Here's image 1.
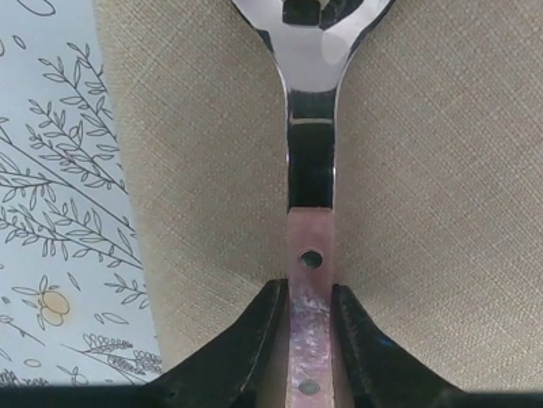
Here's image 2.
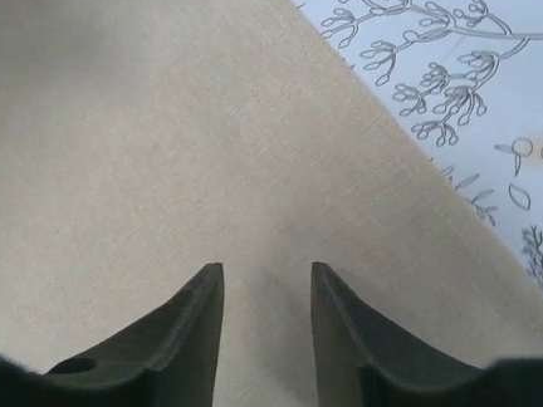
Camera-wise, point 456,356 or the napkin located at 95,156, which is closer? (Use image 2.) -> Should be point 456,356.
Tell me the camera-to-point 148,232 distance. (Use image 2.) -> Somewhere near 21.6 centimetres.
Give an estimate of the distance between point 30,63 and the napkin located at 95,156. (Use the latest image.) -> 8.2 centimetres
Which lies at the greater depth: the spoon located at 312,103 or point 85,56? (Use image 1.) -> Point 85,56 sits farther back.
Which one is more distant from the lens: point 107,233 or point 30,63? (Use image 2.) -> That would be point 30,63.
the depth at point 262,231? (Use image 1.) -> Around 14.9 centimetres.
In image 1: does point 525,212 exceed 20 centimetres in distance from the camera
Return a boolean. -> false
